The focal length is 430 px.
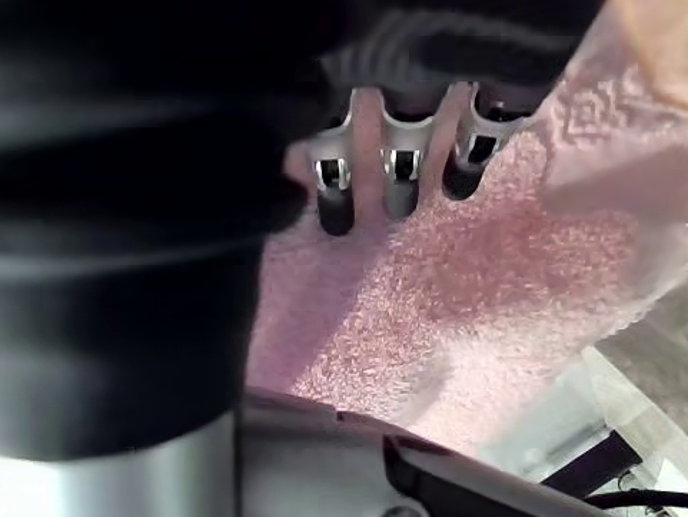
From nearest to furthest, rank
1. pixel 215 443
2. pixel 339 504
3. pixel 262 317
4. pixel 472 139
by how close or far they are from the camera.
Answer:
pixel 215 443, pixel 339 504, pixel 472 139, pixel 262 317

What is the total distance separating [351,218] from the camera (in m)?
0.165

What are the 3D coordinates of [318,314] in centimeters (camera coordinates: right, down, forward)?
(-1.2, 2.5, 19.4)

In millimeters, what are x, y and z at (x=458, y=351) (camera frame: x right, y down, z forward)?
(55, 44, 201)

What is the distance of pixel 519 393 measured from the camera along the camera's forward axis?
0.710 feet

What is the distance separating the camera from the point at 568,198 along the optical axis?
7.93 inches

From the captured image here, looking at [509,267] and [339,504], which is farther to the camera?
[509,267]

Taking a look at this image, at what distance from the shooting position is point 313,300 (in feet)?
0.631

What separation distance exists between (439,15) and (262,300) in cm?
14.3

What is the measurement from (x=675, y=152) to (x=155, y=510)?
24.4 centimetres

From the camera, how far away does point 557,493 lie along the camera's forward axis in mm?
100

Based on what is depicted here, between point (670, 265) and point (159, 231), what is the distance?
0.235 m

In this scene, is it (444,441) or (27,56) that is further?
(444,441)

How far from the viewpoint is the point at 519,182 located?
0.196m

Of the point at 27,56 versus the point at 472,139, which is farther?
the point at 472,139

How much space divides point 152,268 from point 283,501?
0.056 meters

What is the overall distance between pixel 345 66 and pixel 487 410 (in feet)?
0.640

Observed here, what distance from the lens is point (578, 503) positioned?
10.0 cm

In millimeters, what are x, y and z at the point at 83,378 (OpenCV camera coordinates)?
(-31, 14, 50)

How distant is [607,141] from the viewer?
7.67 inches

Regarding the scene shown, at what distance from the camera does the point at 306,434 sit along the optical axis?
88 mm

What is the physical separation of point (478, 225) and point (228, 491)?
0.159m

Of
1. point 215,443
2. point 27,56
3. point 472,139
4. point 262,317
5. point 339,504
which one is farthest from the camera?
point 262,317
